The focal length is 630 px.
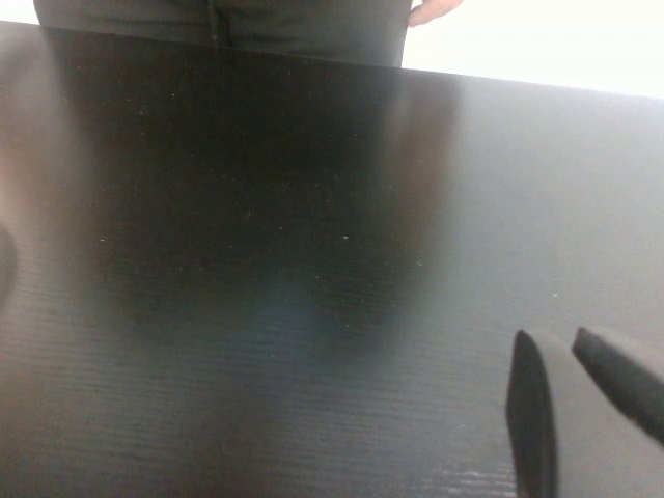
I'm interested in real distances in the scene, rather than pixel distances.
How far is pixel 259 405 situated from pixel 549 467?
0.794ft

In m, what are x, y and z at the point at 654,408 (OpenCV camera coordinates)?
(0.044, 0.020, 0.086)

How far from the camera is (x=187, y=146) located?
461mm

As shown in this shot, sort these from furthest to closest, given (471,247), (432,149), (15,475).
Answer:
(432,149)
(471,247)
(15,475)

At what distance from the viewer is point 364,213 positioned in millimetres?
417

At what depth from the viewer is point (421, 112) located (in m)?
0.523

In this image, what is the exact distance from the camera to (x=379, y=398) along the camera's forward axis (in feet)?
1.010

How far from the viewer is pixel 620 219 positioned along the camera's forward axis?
0.432 m

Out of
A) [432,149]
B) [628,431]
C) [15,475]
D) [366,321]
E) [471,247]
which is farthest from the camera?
[432,149]

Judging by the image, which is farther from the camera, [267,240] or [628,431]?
[267,240]

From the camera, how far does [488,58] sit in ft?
2.450

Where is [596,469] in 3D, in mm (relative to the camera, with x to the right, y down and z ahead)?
(29, 22, 68)

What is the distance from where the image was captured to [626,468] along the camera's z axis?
68mm

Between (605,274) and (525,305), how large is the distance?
64mm

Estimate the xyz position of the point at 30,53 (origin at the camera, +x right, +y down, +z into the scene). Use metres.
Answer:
(-0.261, -0.182, 0.553)

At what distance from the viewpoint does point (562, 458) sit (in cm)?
7.2

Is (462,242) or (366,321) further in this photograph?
(462,242)

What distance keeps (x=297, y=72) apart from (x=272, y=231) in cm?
22.5

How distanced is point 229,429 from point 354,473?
60 millimetres

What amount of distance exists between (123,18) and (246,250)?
0.345m

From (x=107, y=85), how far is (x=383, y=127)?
8.99 inches

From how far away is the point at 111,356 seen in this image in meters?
0.316

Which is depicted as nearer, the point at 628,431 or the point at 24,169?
the point at 628,431
